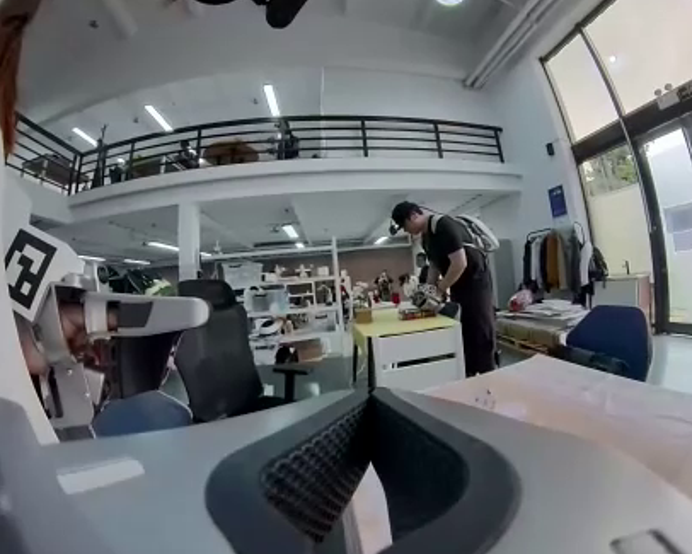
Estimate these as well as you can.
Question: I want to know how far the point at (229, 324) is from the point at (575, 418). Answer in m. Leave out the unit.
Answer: 1.52

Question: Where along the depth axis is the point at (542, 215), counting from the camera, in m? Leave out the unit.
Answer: 3.35

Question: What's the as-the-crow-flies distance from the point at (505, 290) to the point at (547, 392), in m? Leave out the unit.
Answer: 4.39

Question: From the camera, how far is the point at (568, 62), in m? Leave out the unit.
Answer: 2.35

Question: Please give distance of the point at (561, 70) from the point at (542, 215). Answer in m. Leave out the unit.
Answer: 2.48

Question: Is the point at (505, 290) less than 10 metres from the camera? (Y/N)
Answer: Y

